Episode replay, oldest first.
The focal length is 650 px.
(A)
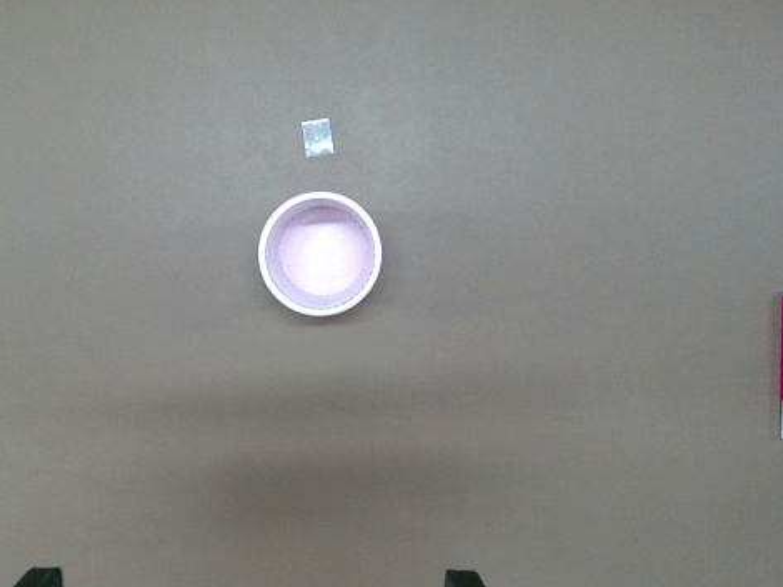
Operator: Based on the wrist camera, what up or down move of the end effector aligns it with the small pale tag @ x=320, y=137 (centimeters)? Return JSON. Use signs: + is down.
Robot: {"down_cm": -19.9}
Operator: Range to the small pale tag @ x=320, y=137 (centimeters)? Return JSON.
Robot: {"result_cm": 54.3}
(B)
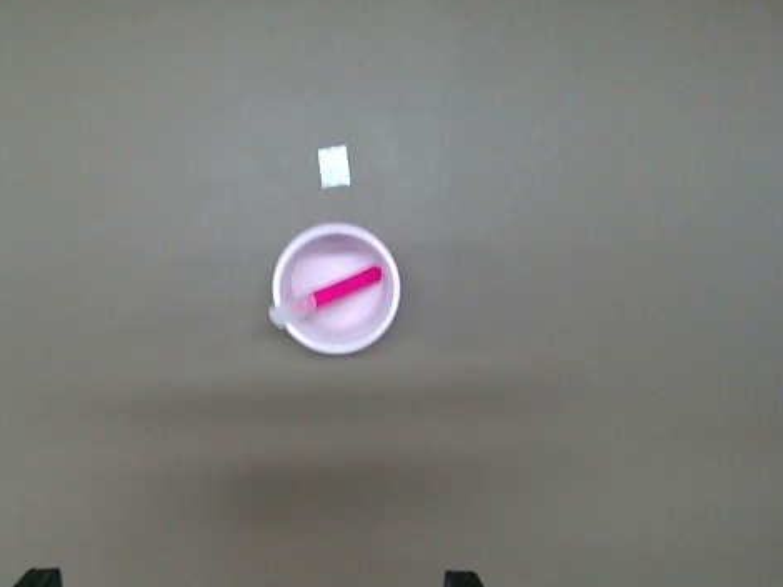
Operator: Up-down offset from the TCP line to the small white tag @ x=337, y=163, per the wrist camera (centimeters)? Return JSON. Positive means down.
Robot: {"down_cm": -17.4}
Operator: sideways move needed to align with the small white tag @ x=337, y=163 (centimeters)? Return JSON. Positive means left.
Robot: {"left_cm": -4.3}
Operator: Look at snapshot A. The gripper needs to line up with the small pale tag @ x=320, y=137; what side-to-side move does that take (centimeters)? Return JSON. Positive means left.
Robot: {"left_cm": -3.0}
